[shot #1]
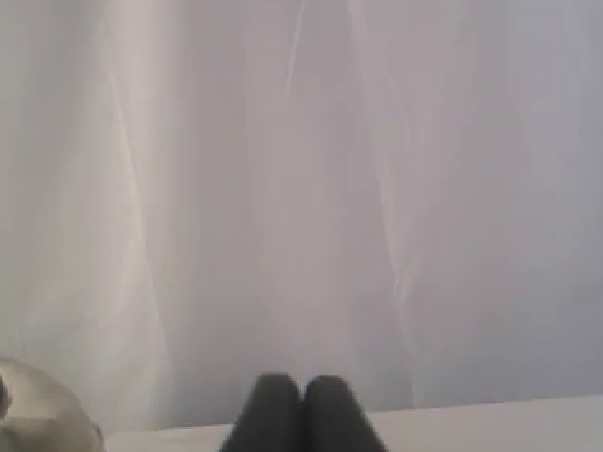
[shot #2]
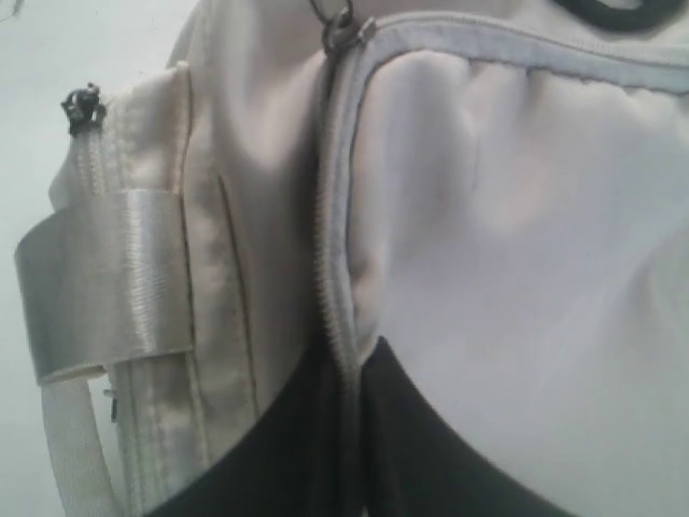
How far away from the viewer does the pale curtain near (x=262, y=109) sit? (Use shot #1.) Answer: I'd say 789 mm.
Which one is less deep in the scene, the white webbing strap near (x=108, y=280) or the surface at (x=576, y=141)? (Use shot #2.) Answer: The white webbing strap near (x=108, y=280), it seems.
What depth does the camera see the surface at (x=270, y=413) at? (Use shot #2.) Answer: It's 84 mm away.
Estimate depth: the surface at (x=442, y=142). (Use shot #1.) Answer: The depth is 778 mm.
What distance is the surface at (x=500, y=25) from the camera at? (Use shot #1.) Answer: Approximately 753 mm.
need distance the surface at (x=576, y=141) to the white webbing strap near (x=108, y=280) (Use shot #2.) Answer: Straight line: 151 mm.
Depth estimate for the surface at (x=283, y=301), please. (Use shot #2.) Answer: 118 mm.
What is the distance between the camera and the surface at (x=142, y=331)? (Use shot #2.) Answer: It's roughly 117 mm from the lens.
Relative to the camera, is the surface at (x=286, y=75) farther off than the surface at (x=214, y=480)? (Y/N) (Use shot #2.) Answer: Y.
